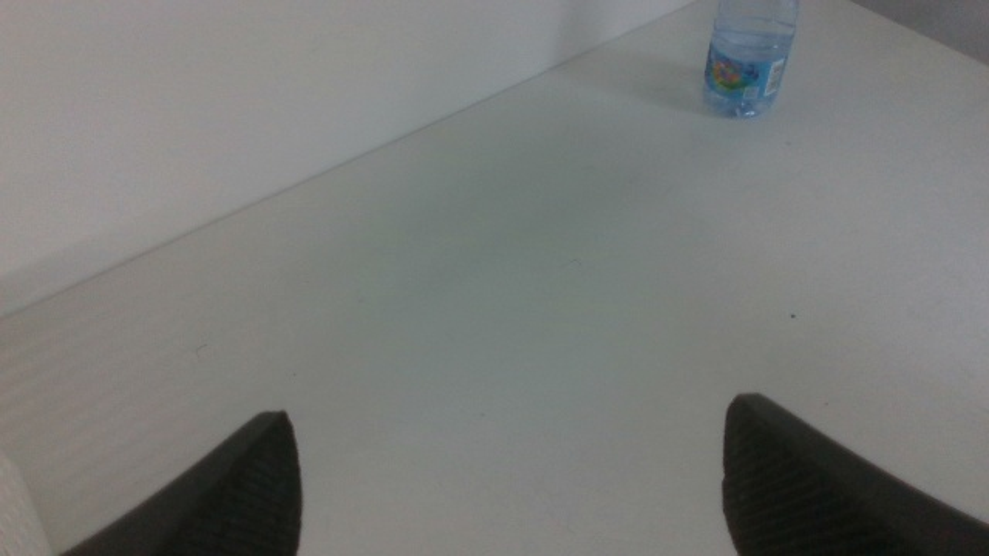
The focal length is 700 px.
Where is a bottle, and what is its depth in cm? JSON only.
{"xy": [748, 56], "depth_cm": 57.5}
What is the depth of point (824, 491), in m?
0.088
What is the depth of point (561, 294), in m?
0.509
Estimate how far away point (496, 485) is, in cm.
41.6
